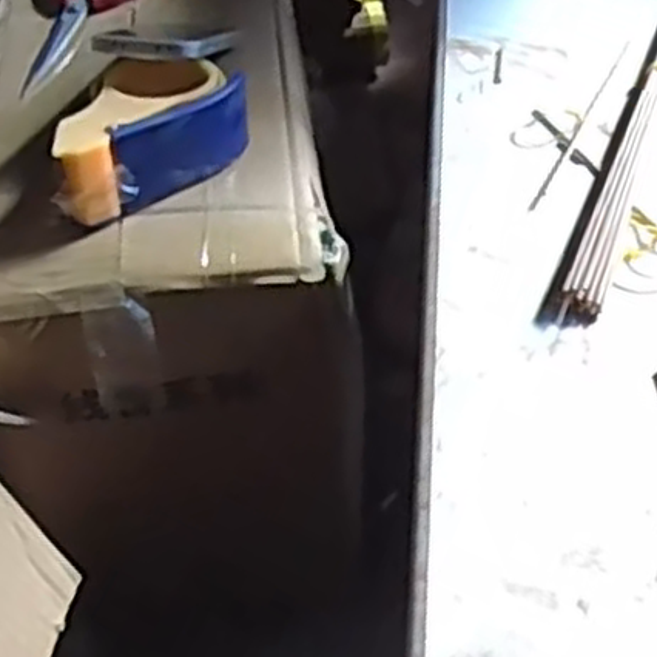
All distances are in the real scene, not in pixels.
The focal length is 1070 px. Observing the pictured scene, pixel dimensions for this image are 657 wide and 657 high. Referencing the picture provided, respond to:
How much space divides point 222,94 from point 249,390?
0.677ft

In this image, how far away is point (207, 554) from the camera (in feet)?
2.903

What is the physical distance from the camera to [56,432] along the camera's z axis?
2.526 feet

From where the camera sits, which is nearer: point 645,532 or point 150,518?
point 645,532

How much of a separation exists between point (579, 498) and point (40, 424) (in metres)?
0.410

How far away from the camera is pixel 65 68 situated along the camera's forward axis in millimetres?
852

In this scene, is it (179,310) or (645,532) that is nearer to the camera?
(645,532)

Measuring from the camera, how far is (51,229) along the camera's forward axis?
2.330 ft

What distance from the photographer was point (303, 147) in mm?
776

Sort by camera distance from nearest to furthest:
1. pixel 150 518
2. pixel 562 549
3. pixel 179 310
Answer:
pixel 562 549 → pixel 179 310 → pixel 150 518

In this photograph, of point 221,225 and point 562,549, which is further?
point 221,225

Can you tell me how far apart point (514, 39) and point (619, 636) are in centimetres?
46.1

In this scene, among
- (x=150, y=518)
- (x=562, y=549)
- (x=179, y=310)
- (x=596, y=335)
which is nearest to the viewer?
(x=562, y=549)

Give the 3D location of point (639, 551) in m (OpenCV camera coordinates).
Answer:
(0.143, 0.103, 0.498)

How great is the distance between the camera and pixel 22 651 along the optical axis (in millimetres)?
622

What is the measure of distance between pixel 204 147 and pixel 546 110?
23.2 centimetres

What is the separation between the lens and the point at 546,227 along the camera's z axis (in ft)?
2.128

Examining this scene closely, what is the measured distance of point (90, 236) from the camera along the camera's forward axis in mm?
700

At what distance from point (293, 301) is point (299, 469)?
17.7 cm

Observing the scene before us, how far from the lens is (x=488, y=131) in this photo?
0.710 m

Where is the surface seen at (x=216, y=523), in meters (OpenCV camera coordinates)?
(-0.091, 0.159, 0.867)

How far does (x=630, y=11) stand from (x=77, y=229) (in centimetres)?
42.8

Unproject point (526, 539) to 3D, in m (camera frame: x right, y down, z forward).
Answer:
(0.093, 0.099, 0.505)
